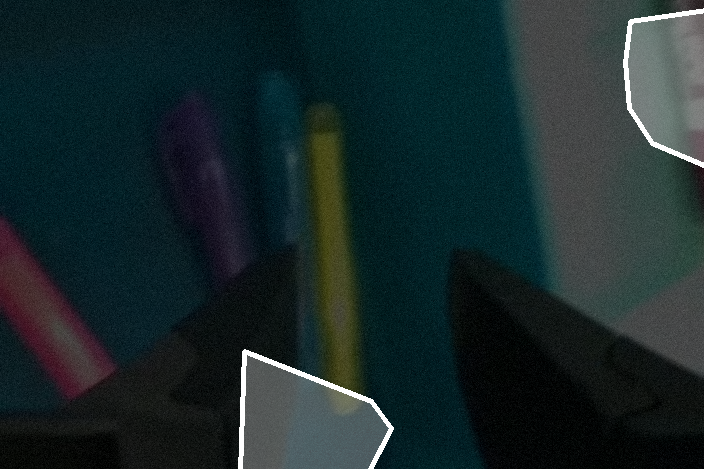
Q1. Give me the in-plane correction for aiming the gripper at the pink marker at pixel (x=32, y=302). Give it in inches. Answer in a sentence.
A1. Before approaching the pink marker at pixel (x=32, y=302), the arm must first move 2.9 in to the left and 0.9 in down.

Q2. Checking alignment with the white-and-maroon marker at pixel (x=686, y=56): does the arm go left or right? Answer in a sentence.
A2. Relative to the end effector, the white-and-maroon marker at pixel (x=686, y=56) falls on the right.

